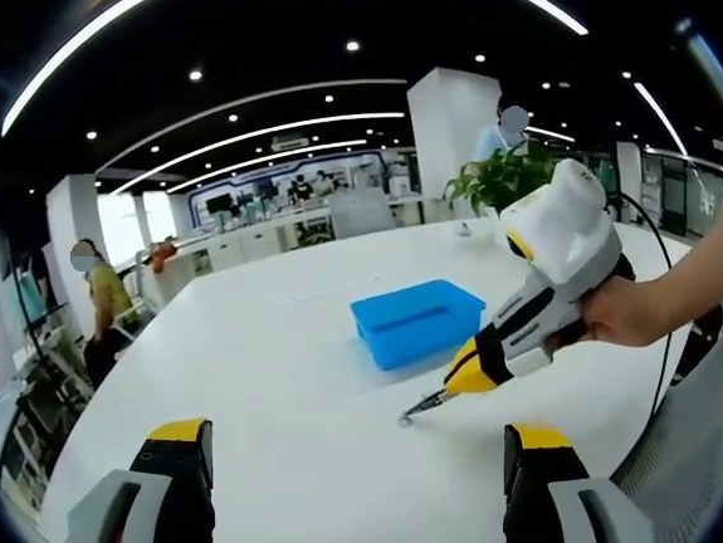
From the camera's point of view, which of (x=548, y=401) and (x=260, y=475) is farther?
(x=548, y=401)

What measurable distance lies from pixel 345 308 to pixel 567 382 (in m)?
0.407

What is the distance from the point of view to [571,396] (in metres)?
0.203

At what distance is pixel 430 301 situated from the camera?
43.9 centimetres

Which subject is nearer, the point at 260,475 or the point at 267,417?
the point at 260,475

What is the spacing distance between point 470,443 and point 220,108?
4.106 m

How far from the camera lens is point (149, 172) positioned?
3686 mm

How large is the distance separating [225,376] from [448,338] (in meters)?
0.335

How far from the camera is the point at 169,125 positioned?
101.78 inches

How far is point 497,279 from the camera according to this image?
0.531m

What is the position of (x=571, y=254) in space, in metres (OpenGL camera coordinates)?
(0.125, 0.014, -0.122)

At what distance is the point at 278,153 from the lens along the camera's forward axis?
5.101 meters

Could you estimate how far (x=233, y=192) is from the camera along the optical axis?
519.7 centimetres

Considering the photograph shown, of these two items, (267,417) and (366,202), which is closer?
(267,417)

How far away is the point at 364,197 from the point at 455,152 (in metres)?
1.761

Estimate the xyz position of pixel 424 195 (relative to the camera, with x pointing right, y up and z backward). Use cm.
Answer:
(87.7, 108.0, -356.5)

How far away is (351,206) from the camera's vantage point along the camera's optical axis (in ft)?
5.976
